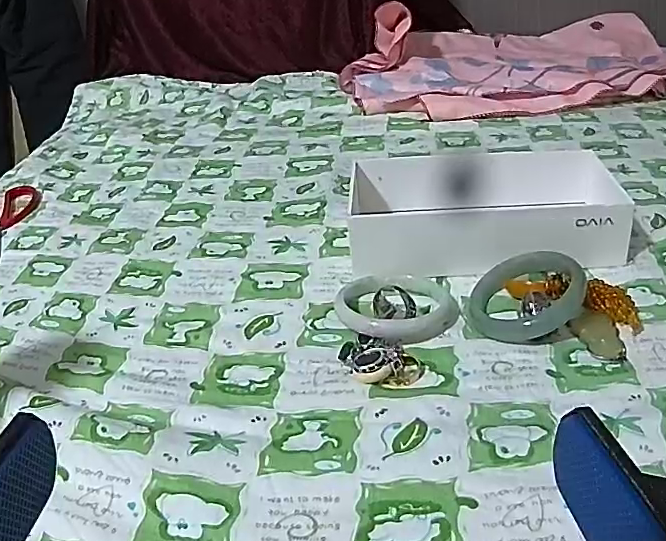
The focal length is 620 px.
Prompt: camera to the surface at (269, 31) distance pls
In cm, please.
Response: 80.7

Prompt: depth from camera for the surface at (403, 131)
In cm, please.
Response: 61.1

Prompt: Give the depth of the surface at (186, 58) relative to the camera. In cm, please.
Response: 83.6

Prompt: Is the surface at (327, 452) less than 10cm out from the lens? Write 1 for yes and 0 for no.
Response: 0

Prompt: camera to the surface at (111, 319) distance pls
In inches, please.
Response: 14.9

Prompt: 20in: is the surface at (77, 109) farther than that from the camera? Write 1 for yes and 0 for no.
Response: 1

